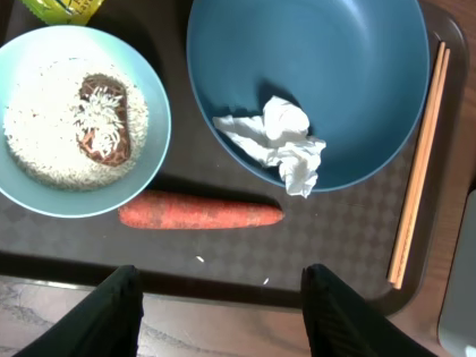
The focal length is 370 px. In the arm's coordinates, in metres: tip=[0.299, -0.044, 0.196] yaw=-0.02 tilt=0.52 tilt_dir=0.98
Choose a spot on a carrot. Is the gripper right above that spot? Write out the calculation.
Carrot: at (160, 210)
Spot straight below the gripper: (147, 194)
Offset right in the picture ≈ 0.008 m
Offset up in the picture ≈ -0.011 m
Picture right, in the arm's axes = (cos(yaw), sin(yaw)) = (cos(-0.02), sin(-0.02)) = (1.000, -0.020)
Picture up, in the arm's axes = (-sin(yaw), cos(yaw)) = (0.020, 1.000)
Move = offset right × picture right + offset up × picture up = 0.008 × (1.000, -0.020) + (-0.011) × (0.020, 1.000) = (0.008, -0.011) m
New position = tip + move = (0.299, -0.044) + (0.008, -0.011) = (0.307, -0.055) m
Distance to move = √(0.008² + (-0.011)²) = 0.014 m
Lined up (within 0.02 m)? 0.014 < 0.02, so yes
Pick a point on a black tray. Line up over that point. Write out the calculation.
Black tray: at (234, 265)
Spot straight below the gripper: (147, 194)
Offset right in the picture ≈ 0.074 m
Offset up in the picture ≈ -0.067 m
Picture right, in the arm's axes = (cos(yaw), sin(yaw)) = (cos(-0.02), sin(-0.02)) = (1.000, -0.020)
Picture up, in the arm's axes = (-sin(yaw), cos(yaw)) = (0.020, 1.000)
Move = offset right × picture right + offset up × picture up = 0.074 × (1.000, -0.020) + (-0.067) × (0.020, 1.000) = (0.073, -0.068) m
New position = tip + move = (0.299, -0.044) + (0.073, -0.068) = (0.372, -0.112) m
Distance to move = √(0.073² + (-0.068)²) = 0.100 m
Lined up already (within 0.02 m)? 0.100 ≥ 0.02, so no
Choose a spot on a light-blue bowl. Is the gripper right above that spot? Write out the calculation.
Light-blue bowl: at (57, 43)
Spot straight below the gripper: (147, 194)
Offset right in the picture ≈ -0.060 m
Offset up in the picture ≈ 0.102 m
Picture right, in the arm's axes = (cos(yaw), sin(yaw)) = (cos(-0.02), sin(-0.02)) = (1.000, -0.020)
Picture up, in the arm's axes = (-sin(yaw), cos(yaw)) = (0.020, 1.000)
Move = offset right × picture right + offset up × picture up = -0.060 × (1.000, -0.020) + 0.102 × (0.020, 1.000) = (-0.058, 0.103) m
New position = tip + move = (0.299, -0.044) + (-0.058, 0.103) = (0.241, 0.059) m
Distance to move = √((-0.058)² + 0.103²) = 0.118 m
Lined up (within 0.02 m)? 0.118 ≥ 0.02, so no
